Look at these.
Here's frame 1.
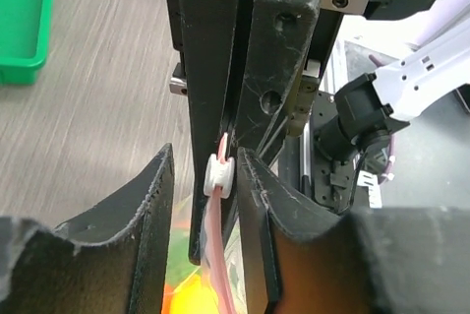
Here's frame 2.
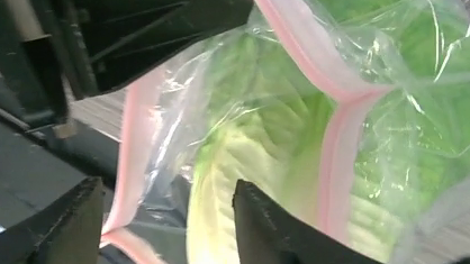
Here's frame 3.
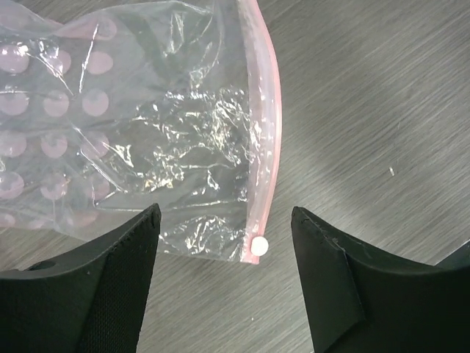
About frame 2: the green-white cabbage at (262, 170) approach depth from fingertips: 2.0 centimetres
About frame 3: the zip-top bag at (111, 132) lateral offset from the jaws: 11.7 centimetres left
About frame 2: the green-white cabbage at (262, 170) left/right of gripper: Right
